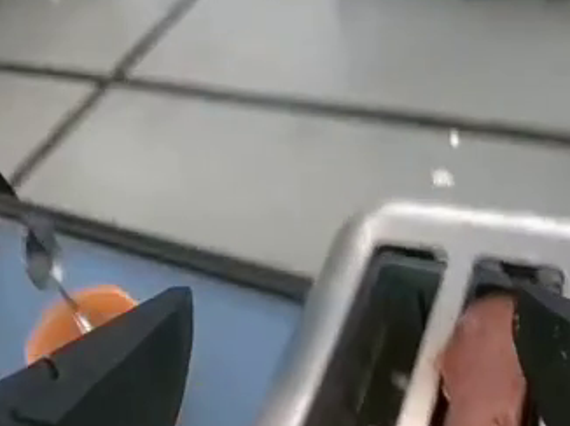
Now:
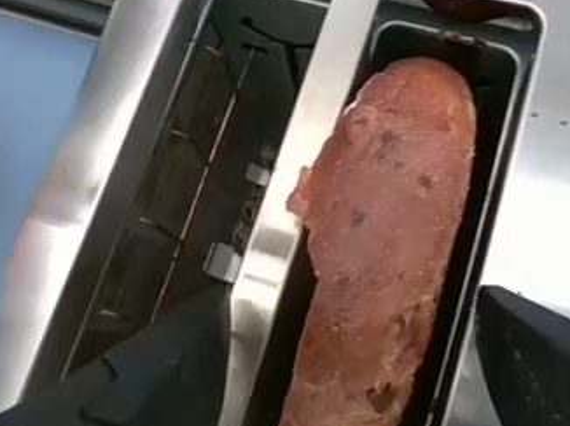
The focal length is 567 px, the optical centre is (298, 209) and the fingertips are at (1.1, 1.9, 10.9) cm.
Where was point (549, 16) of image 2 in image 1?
[568, 271]
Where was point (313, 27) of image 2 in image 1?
[435, 284]
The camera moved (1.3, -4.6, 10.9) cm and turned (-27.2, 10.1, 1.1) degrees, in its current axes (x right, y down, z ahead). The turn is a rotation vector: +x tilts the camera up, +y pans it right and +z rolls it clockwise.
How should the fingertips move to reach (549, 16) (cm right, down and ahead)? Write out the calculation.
Match in image 1: (568, 271)
Lens distortion: small
With the camera's turn undone = (568, 271) rotated by (27.2, -10.1, -1.1) degrees = (464, -8)
Parallax in x = 464 - 549 = -85 px
Pixels from centre = 464 - 298 = 166 px
Depth = (focal length · move right - pixels from centre · move ahead) / parallax = (567 · 1.3 - 166 · 10.9) / (-85) = (737.1 - 1809.4) / (-85) = -1072.3 / (-85) = 12.6 cm
Right of the camera = (x - centre x) · depth / focal length = (549 - 298) · 12.6 / 567 = 5.6 cm
Down from the camera = (y - centre y) · depth / focal length = (16 - 209) · 12.6 / 567 = -4.3 cm
From the fingertips = (right, down, depth) - fingertips = (5.6, -4.3, 12.6) - (1.1, 1.9, 10.9) = (4.5, -6.2, 1.7) cm
Would closing now pinch that exact spot? no
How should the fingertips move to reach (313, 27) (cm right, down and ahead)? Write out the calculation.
Match in image 1: (435, 284)
Lens distortion: small, but the shift is too small to rely on once the turn is undone
Estimated depth ≈ 15.3 cm
Right of the camera = (x - centre x) · depth / focal length = (313 - 298) · 15.3 / 567 = 0.4 cm
Down from the camera = (y - centre y) · depth / focal length = (27 - 209) · 15.3 / 567 = -4.9 cm
From the fingertips = (right, down, depth) - fingertips = (0.4, -4.9, 15.3) - (1.1, 1.9, 10.9) = (-0.7, -6.8, 4.4) cm
Would closing now pinch that exact spot? no
